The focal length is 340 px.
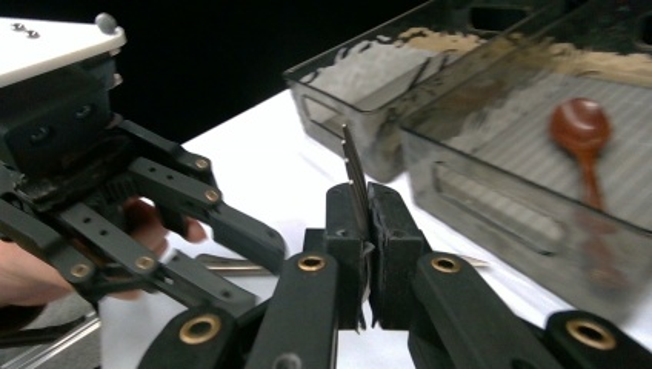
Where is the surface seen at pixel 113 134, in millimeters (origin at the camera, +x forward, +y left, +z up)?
(174, 112, 26)

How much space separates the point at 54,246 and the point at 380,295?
13.4 centimetres

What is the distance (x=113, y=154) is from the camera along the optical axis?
165 mm

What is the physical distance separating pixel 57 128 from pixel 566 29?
1.260 ft

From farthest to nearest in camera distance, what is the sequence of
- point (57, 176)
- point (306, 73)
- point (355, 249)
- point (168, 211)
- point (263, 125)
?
point (263, 125)
point (306, 73)
point (168, 211)
point (57, 176)
point (355, 249)

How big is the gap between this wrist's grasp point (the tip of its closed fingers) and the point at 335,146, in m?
0.240

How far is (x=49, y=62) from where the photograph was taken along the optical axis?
5.09 inches

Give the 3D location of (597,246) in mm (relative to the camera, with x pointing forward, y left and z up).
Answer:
(149, -122, -28)

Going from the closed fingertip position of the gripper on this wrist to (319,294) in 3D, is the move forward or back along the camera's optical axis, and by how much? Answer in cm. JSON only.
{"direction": "back", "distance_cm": 5.3}

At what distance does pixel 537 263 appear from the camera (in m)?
0.189

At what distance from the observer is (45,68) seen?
0.129 m

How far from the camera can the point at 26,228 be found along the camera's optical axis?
134 mm

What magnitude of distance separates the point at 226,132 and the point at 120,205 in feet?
1.031

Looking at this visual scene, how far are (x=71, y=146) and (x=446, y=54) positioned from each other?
454 mm

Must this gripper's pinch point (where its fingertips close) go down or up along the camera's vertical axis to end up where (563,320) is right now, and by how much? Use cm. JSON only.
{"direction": "down", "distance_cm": 1.7}

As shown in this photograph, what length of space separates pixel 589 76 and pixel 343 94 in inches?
10.25

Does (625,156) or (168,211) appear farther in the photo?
(625,156)

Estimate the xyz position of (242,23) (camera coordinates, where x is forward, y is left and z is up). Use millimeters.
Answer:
(665, 167, 321)

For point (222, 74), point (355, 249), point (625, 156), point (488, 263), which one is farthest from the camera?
point (222, 74)

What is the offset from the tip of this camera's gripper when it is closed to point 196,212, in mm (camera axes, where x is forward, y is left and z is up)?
(57, 75, -8)

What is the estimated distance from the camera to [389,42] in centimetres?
42.3

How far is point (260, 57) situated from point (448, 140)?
0.555 metres

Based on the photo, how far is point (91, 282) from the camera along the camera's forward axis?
0.426 feet

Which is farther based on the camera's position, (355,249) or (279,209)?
(279,209)

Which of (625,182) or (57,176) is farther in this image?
(625,182)

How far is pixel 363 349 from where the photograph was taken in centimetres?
20.1

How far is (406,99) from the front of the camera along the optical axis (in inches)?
10.42
